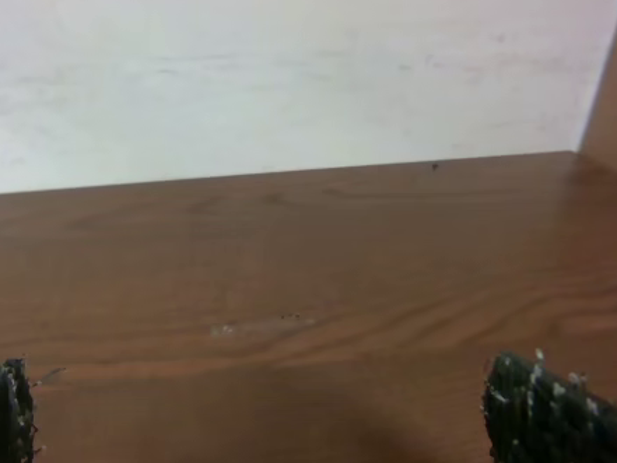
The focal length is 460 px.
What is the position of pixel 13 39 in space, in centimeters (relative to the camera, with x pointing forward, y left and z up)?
(46.9, 32.9, 21.5)

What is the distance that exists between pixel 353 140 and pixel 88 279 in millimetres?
378

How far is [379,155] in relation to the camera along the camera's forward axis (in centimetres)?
63.5

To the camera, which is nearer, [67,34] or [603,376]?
[603,376]

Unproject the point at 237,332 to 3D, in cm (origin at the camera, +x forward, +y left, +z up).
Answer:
(33.7, 5.4, -7.6)

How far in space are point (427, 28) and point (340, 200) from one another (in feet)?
0.776

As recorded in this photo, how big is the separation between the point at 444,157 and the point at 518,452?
604 millimetres

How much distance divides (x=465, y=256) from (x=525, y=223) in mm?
99

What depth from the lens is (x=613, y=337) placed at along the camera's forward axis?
0.336 meters

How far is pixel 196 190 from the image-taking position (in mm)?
555

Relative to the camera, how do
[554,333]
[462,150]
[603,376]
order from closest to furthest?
[603,376]
[554,333]
[462,150]

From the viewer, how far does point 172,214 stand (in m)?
0.499

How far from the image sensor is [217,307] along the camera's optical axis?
36.3cm

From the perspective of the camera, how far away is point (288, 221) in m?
0.487

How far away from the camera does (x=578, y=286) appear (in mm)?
388

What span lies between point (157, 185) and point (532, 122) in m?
0.511

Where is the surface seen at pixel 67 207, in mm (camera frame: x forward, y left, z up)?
(515, 290, 29)

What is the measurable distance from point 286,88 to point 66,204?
0.999ft

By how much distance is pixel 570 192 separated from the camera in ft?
1.799

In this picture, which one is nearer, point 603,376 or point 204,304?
point 603,376

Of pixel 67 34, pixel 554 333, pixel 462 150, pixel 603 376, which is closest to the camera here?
pixel 603 376

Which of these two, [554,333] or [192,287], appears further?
[192,287]

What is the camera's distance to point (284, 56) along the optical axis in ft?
1.792
